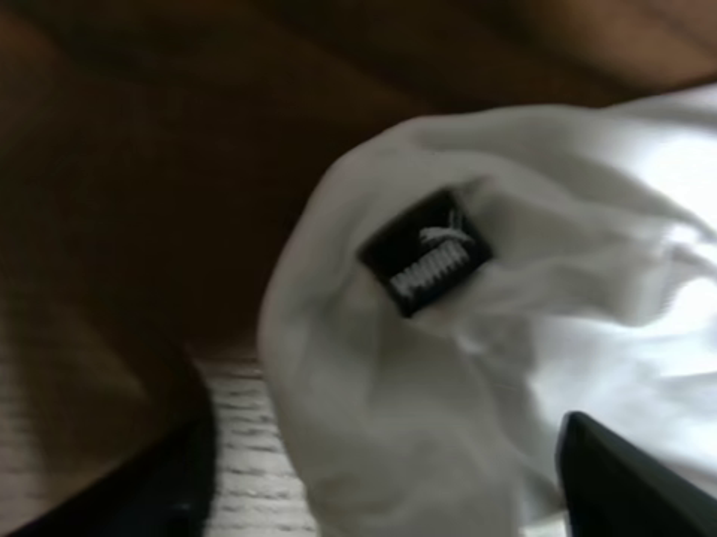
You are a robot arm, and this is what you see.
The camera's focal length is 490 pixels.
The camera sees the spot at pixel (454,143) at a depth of 3.8 inches.
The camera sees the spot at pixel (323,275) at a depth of 3.8 inches.
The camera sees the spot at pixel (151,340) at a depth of 3.6 inches.
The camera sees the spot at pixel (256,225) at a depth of 3.6 inches.
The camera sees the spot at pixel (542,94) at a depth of 3.9 inches.
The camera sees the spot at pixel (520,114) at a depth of 3.8 inches.
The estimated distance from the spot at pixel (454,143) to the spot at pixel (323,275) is 1.5 inches.
